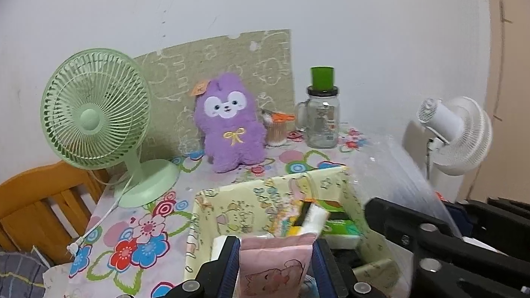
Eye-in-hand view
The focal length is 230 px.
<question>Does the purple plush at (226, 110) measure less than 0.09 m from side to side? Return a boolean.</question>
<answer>false</answer>
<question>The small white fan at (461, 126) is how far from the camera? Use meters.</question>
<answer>0.546 m</answer>
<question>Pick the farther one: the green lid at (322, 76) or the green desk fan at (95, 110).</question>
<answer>the green lid</answer>
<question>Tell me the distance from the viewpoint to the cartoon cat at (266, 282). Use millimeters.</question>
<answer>113 mm</answer>
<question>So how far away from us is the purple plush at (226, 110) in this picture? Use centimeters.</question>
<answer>45.5 cm</answer>
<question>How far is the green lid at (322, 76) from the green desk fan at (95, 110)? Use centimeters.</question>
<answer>42.9 cm</answer>
